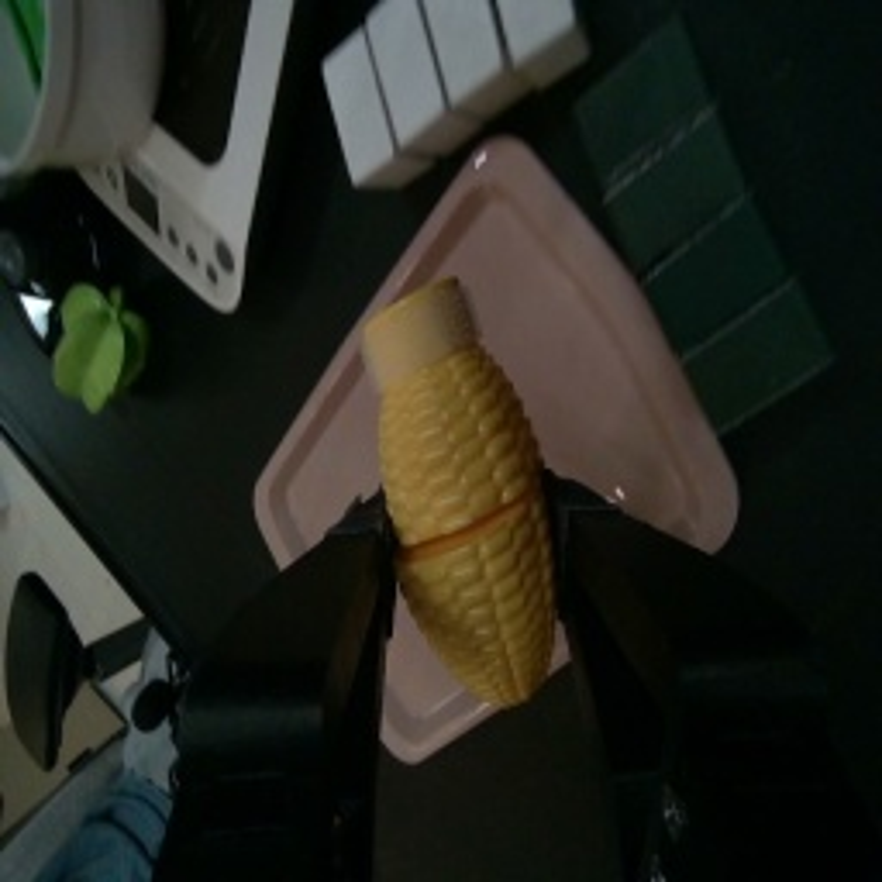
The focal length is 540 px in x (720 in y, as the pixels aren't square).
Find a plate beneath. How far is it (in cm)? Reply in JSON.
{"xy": [611, 408], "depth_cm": 21.7}
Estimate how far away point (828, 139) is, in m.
0.169
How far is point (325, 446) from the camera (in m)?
0.290
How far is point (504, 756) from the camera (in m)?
0.277
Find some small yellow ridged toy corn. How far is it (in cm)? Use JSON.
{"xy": [459, 463], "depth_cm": 11.3}
